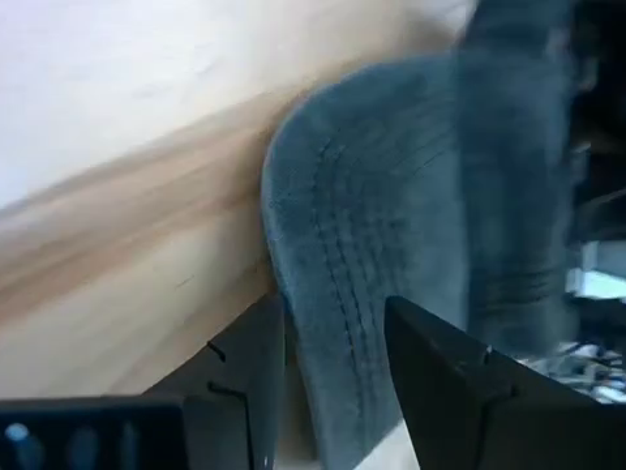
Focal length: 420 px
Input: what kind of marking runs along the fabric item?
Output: it has rows of dark stitching running along it.
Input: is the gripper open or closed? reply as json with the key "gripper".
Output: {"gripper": "open"}
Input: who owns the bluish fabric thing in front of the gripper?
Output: can't tell who owns it from a photo.
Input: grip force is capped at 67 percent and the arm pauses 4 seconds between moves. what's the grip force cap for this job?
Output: the grip force is capped at 67 percent.
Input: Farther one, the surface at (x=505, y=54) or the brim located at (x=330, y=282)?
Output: That would be the surface at (x=505, y=54).
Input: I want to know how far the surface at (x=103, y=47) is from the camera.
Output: Somewhere near 0.099 m.
